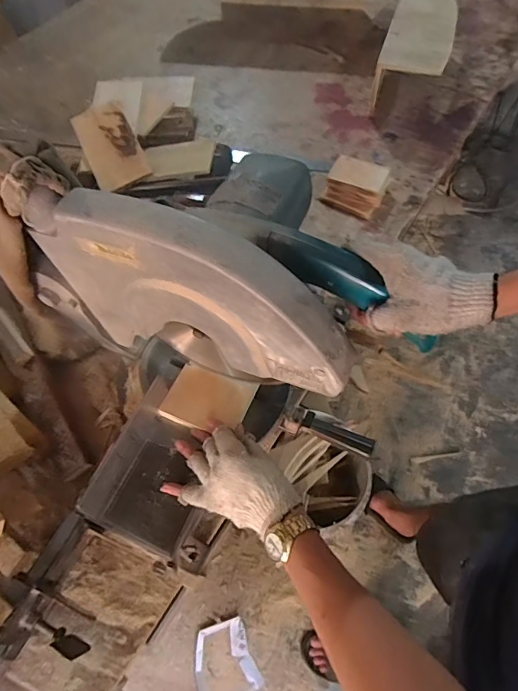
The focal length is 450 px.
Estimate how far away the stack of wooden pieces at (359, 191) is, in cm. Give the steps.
Endpoints: (327, 176), (385, 193)
True size ≈ 12.0 cm
Size in pixels = √((385 − 327)² + (193 − 176)²) = 60 px
Distance from the camera = focal length × true size / size in pixels = 450 × 12.0 / 60 = 90.0 cm
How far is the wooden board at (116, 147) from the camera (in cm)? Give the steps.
Endpoints: (91, 106), (130, 184)
True size ≈ 17.7 cm
Size in pixels = √((130 − 91)² + (184 − 106)²) = 87 px
Distance from the camera = focal length × true size / size in pixels = 450 × 17.7 / 87 = 91.6 cm
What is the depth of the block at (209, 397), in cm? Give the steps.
Endpoints: (168, 390), (246, 413)
True size ≈ 10.9 cm
Size in pixels = √((246 − 168)² + (413 − 390)²) = 81 px
Distance from the camera = focal length × true size / size in pixels = 450 × 10.9 / 81 = 60.6 cm
